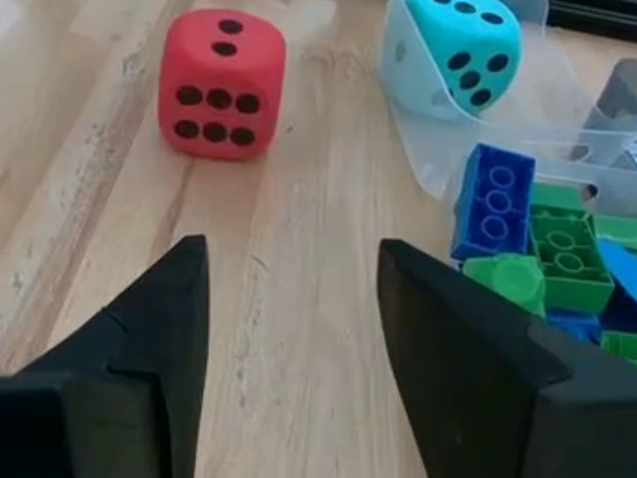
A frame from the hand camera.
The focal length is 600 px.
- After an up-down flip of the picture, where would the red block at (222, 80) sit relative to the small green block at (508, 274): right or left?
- left
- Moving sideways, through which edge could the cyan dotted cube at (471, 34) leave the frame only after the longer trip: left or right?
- left
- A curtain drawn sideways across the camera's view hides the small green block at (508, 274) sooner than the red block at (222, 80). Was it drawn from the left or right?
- right
